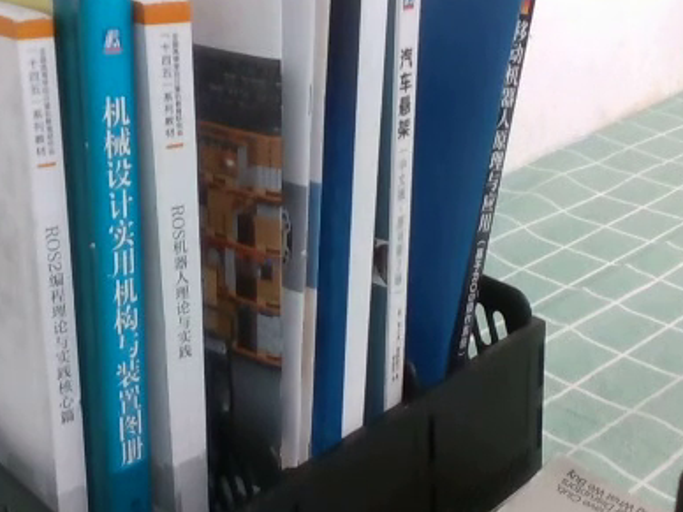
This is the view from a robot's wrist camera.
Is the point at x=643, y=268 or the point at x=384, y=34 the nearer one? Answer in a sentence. It's the point at x=384, y=34.
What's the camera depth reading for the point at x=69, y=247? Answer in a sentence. Its depth is about 0.391 m.
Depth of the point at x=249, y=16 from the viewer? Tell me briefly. Estimated at 0.392 m.
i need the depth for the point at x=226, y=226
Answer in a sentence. It's roughly 0.429 m from the lens.
